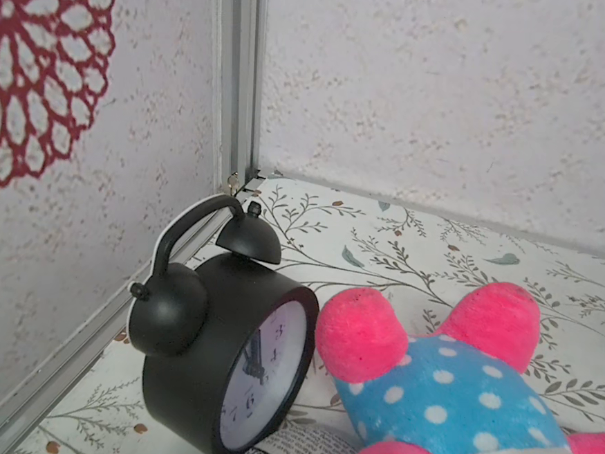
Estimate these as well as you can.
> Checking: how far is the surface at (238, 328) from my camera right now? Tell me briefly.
0.187 m.
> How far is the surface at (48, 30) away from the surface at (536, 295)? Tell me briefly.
Roughly 0.345 m.
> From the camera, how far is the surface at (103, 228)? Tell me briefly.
About 0.332 m.
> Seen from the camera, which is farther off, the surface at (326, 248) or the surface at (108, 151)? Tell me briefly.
The surface at (326, 248), by depth.
